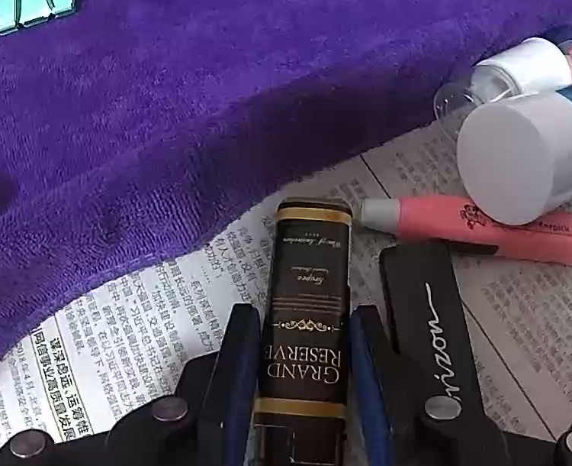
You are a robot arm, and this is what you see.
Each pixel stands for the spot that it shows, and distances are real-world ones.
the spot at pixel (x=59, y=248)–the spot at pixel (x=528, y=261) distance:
6 in.
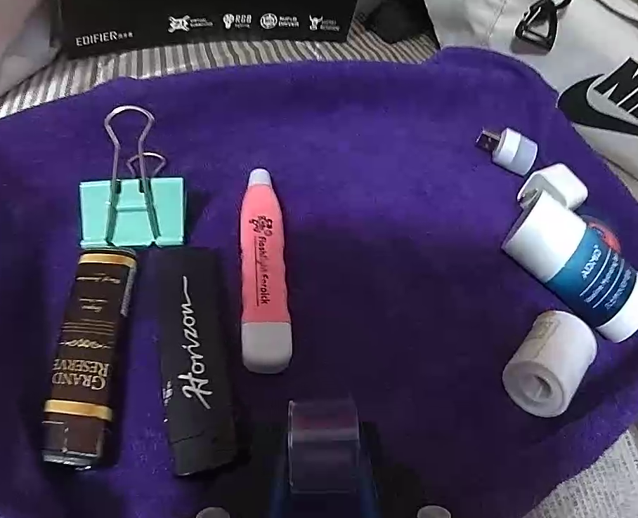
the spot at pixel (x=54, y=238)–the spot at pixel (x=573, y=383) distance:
8 in.
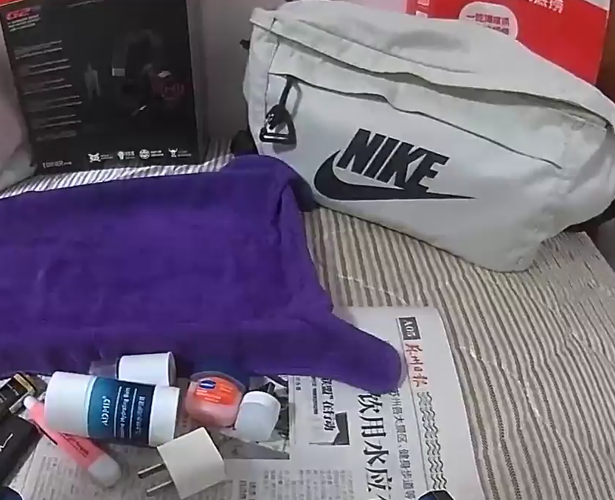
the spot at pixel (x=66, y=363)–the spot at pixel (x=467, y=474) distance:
10 in.
